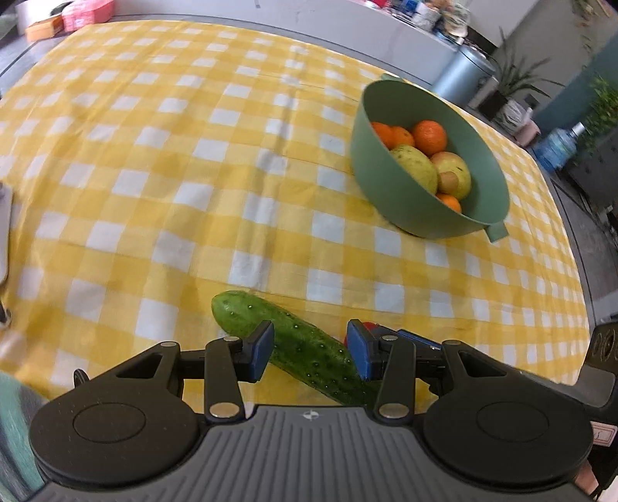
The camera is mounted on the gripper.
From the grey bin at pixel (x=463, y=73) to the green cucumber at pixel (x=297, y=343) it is one hundred sixty-nine centimetres.
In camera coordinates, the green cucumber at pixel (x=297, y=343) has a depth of seventeen centimetres.
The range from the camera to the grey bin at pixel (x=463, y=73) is one hundred seventeen centimetres.
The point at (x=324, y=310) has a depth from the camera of twenty-three centimetres.
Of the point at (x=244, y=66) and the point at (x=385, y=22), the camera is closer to the point at (x=244, y=66).
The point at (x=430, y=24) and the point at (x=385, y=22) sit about thirty-three centimetres from each other.
